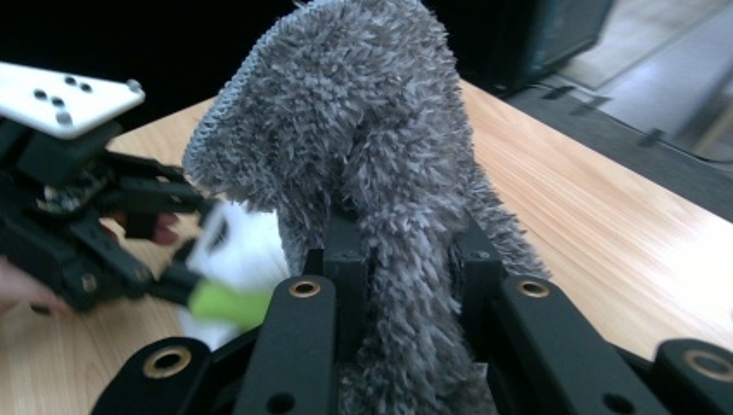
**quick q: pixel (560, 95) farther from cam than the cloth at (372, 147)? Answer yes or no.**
yes

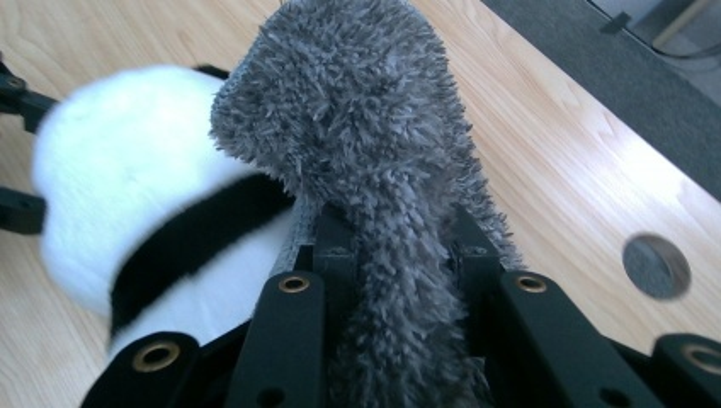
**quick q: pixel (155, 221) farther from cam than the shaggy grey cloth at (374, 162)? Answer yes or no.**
yes

